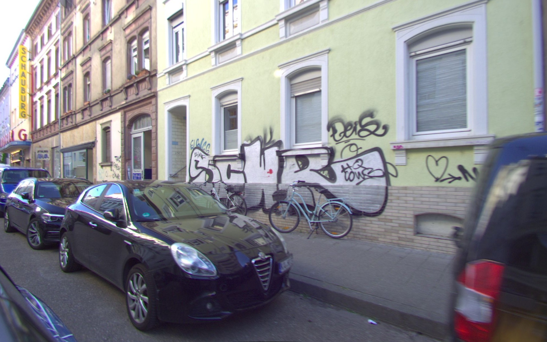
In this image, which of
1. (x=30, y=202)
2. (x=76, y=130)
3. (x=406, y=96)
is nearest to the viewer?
(x=406, y=96)

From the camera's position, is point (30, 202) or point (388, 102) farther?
point (30, 202)

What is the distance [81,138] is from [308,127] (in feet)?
51.6

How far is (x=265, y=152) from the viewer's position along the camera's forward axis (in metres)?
7.25

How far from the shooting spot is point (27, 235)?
6.64 m

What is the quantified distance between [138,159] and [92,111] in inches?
210

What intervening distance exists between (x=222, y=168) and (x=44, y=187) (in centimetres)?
442

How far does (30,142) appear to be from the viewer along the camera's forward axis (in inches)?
1020

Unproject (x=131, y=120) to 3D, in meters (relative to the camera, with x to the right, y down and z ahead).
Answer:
(-6.13, -2.13, 12.64)

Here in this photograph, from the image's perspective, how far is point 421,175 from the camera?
489cm

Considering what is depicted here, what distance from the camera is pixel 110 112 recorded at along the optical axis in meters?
13.6

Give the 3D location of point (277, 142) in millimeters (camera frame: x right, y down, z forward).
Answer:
(200, -668, 7004)

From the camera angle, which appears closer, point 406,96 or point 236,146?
point 406,96

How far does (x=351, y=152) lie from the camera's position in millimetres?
5719

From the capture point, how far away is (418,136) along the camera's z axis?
5.15m

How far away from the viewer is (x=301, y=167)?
651 cm

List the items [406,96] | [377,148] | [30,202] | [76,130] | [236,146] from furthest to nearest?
[76,130]
[236,146]
[30,202]
[377,148]
[406,96]

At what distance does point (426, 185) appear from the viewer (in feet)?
16.0

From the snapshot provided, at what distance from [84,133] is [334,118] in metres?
16.1

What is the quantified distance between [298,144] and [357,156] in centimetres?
162

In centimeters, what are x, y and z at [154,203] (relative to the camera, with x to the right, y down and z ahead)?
(-218, 63, 541)

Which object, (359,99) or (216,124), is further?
(216,124)

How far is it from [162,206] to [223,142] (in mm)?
3543
